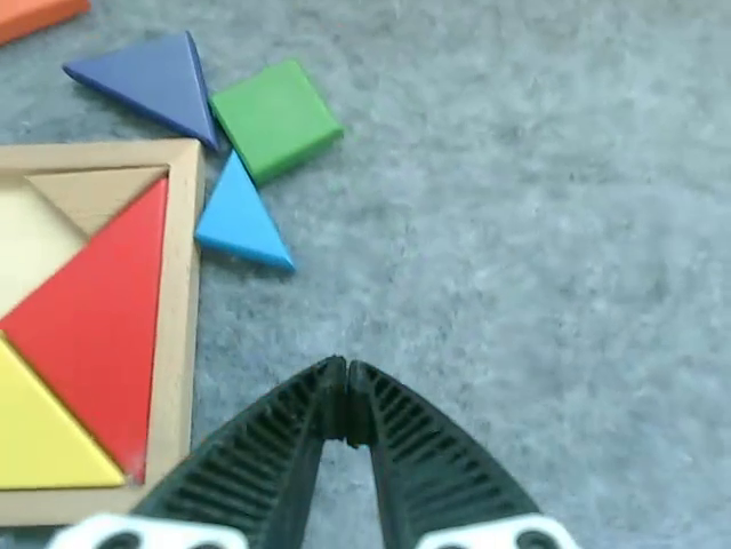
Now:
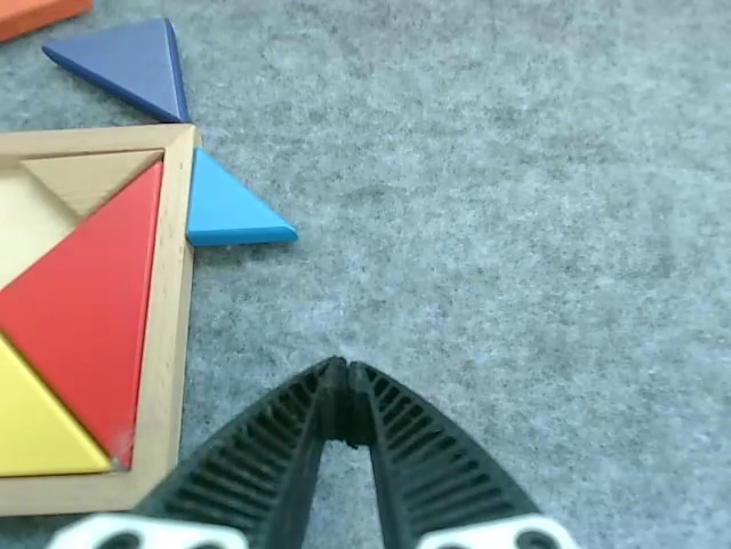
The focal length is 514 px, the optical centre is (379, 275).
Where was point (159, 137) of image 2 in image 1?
[163, 153]
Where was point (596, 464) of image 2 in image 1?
[584, 481]
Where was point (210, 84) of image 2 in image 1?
[213, 93]
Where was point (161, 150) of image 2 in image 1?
[166, 166]
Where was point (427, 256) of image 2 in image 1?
[428, 278]
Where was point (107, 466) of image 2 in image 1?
[122, 480]
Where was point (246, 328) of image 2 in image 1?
[251, 347]
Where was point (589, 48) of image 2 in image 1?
[596, 62]
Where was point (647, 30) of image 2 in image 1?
[655, 42]
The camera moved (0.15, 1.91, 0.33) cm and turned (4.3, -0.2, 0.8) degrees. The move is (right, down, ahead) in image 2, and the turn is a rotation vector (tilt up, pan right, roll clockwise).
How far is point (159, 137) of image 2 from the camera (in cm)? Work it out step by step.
In image 1: (163, 153)
Lens distortion: small
Without the rotation = (163, 153) rotated by (-4.3, 0.2, -0.8) degrees = (167, 196)
Shift in y = 196 - 137 = 59 px
Pixels from centre = 196 - 275 = -79 px
Depth = (focal length * move down - pixels from centre * move ahead) / shift = (514 * 1.91 - (-79) * 0.33) / 59 = (981.74 - (-26.07)) / 59 = 1007.81 / 59 = 17.1 cm
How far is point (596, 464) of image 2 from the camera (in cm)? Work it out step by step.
In image 1: (584, 481)
Lens distortion: small
Without the rotation = (584, 481) rotated by (-4.3, 0.2, -0.8) degrees = (596, 525)
Shift in y = 525 - 464 = 61 px
Pixels from centre = 525 - 275 = 250 px
Depth = (focal length * move down - pixels from centre * move ahead) / shift = (514 * 1.91 - 250 * 0.33) / 61 = (981.74 - 82.5) / 61 = 899.24 / 61 = 14.7 cm
